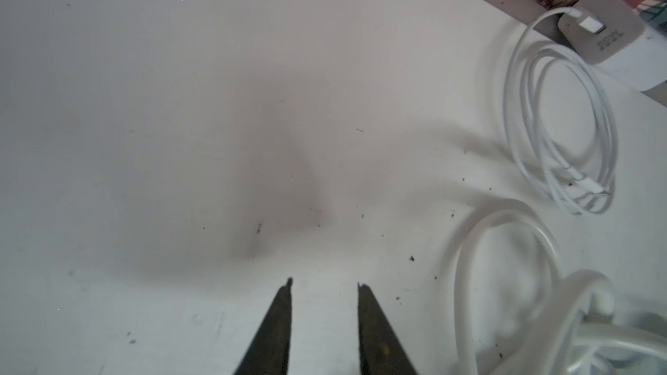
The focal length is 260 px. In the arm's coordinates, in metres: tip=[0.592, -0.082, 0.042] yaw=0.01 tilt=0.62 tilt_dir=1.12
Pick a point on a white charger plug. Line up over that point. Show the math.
White charger plug: at (627, 49)
Spot straight below the gripper: (308, 274)
Offset right in the image ≈ 0.187 m
Offset up in the image ≈ 0.109 m
Image right, in the arm's axes = (cos(yaw), sin(yaw)) = (cos(0.01), sin(0.01)) = (1.000, 0.010)
Image up, in the arm's axes = (-sin(yaw), cos(yaw)) = (-0.010, 1.000)
Move = offset right * image right + offset up * image up = 0.187 * (1.000, 0.010) + 0.109 * (-0.010, 1.000) = (0.186, 0.111) m
Goal = tip + move = (0.592, -0.082) + (0.186, 0.111) = (0.778, 0.029) m
Distance to move = sqrt(0.186^2 + 0.111^2) = 0.217 m
Lined up to begin with (within 0.02 m)? 0.217 >= 0.02, so no
